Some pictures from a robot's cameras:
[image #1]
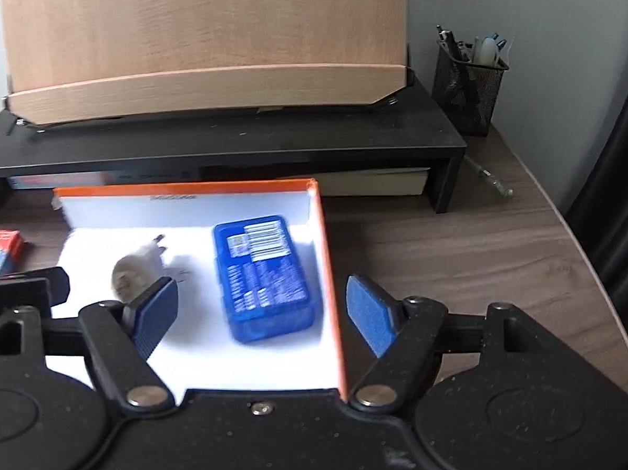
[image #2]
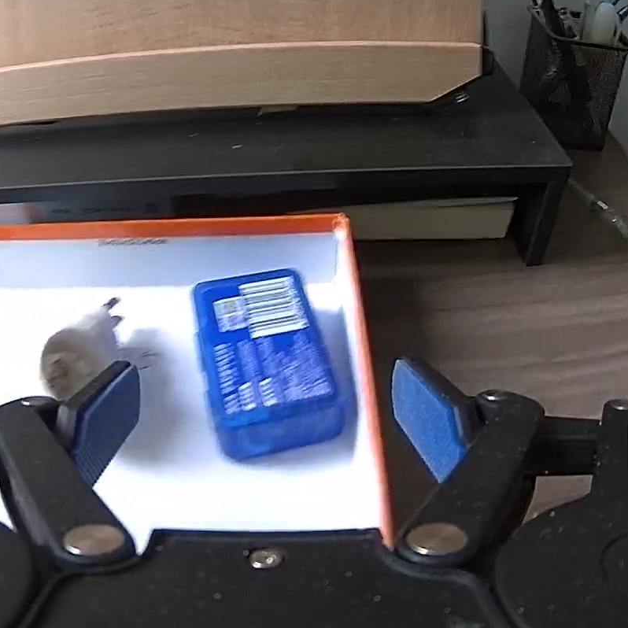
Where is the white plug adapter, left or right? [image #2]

Left.

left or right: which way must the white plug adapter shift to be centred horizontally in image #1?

Right.

